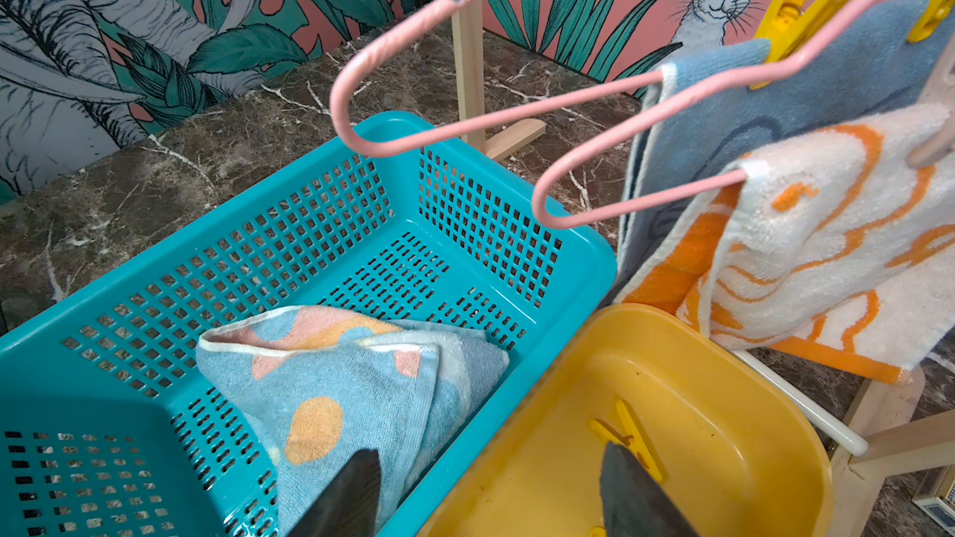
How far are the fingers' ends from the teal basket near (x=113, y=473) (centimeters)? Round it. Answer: The fingertips are 30 centimeters from the teal basket near (x=113, y=473).
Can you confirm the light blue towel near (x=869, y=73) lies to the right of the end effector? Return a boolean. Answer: true
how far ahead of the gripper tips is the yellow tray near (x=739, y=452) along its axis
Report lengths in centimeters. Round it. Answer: 13 centimeters or so.
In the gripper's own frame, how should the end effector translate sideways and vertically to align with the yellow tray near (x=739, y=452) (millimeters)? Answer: The alignment correction needed for the yellow tray near (x=739, y=452) in the gripper's own frame is 187 millimeters right and 162 millimeters down.
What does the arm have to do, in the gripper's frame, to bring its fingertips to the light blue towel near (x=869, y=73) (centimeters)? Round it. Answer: The hand-frame displacement from the fingertips to the light blue towel near (x=869, y=73) is 19 centimeters right, 8 centimeters up and 15 centimeters forward.
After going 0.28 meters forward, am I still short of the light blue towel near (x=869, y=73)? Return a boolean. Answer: false
